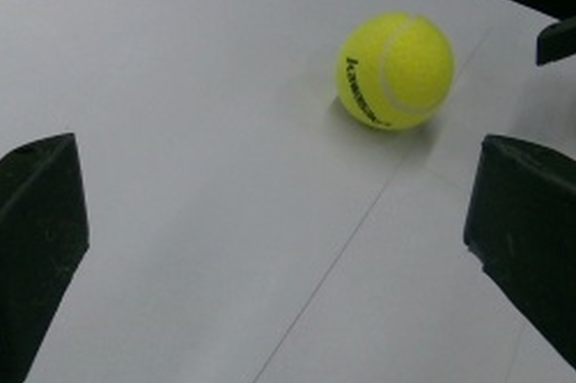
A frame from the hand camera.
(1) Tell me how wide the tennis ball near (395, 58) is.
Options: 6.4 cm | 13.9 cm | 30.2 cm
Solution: 6.4 cm
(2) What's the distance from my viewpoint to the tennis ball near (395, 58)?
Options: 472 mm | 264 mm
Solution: 264 mm
